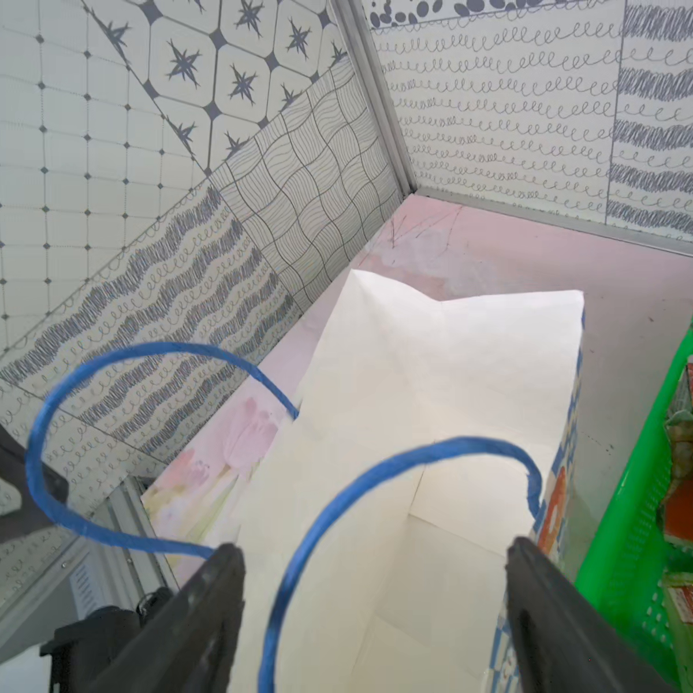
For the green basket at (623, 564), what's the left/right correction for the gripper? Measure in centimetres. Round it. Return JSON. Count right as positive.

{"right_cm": 19}

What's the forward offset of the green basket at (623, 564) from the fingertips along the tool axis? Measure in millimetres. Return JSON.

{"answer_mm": 130}

